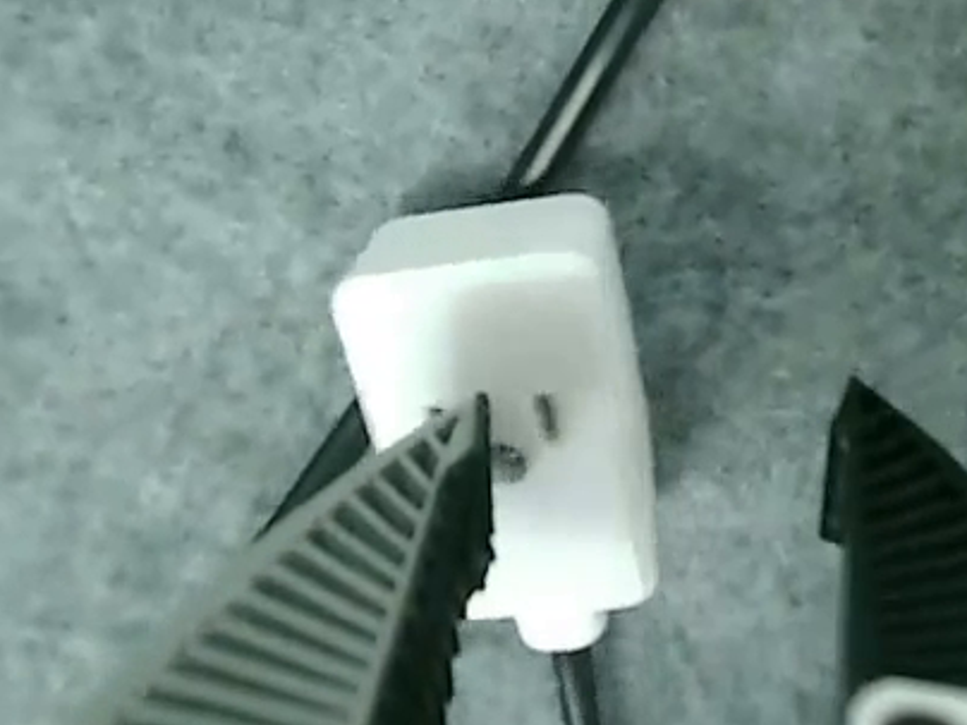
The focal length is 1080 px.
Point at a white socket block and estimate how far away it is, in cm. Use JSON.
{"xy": [491, 297], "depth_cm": 11.5}
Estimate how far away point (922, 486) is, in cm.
10.1
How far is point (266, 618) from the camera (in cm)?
8.8
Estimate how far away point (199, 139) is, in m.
0.134
